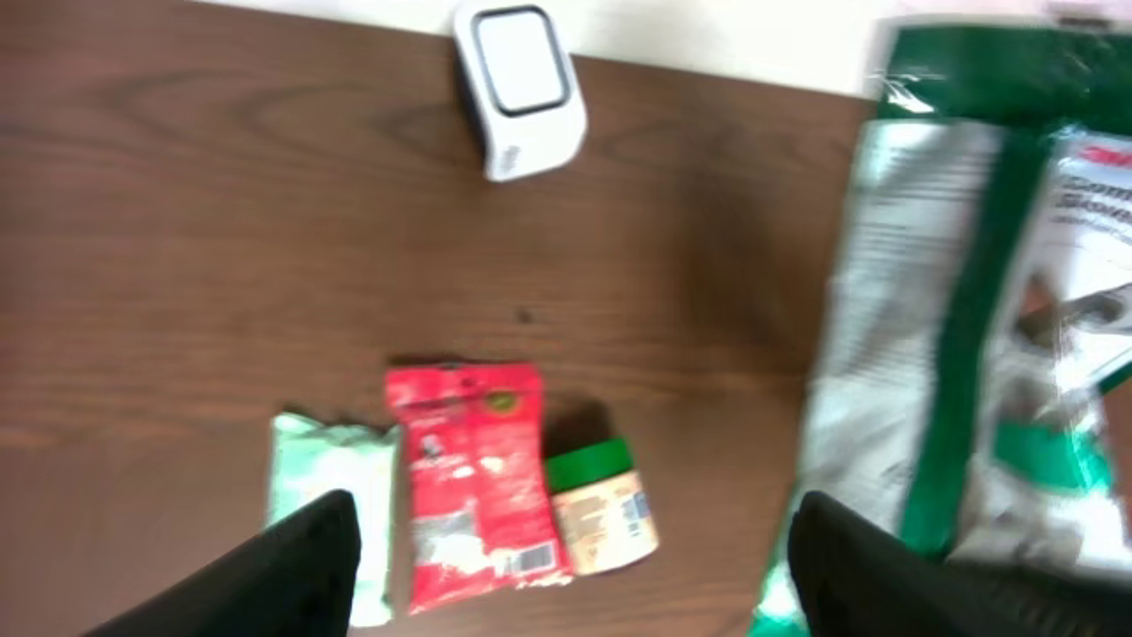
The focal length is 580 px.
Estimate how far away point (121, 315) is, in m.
0.385
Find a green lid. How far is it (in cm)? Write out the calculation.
Pixel: (595, 462)
Opposite edges: (548, 477), (628, 453)
Size in the image = sqrt((628 - 548)^2 + (477 - 453)^2) = 84 px
True size ≈ 5.9 cm
Distance = focal length * true size / size in the image = 580 * 5.9 / 84 = 40.7 cm
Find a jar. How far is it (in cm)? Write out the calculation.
Pixel: (604, 514)
Opposite edges: (582, 447), (619, 567)
Size in the image = sqrt((619 - 582)^2 + (567 - 447)^2) = 126 px
True size ≈ 8.3 cm
Distance = focal length * true size / size in the image = 580 * 8.3 / 126 = 38.2 cm
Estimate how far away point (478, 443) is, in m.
0.406
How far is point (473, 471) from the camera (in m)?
0.401
